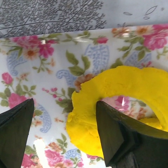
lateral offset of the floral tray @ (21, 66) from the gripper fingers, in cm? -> That's 4.4 cm to the left.
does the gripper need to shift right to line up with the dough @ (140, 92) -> Yes.
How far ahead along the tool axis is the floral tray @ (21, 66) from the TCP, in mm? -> Around 35 mm to go.
